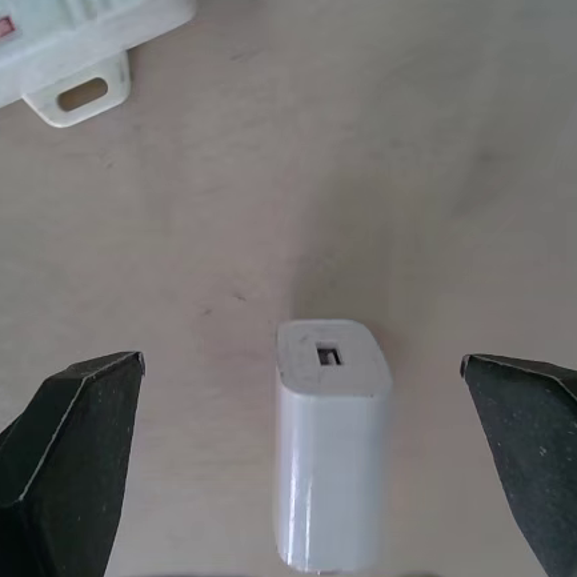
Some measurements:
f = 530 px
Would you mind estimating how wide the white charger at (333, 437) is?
Roughly 2.2 centimetres.
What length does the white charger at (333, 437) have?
Roughly 5.6 centimetres at its longest.
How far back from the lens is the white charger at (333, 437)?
Around 10.4 centimetres.
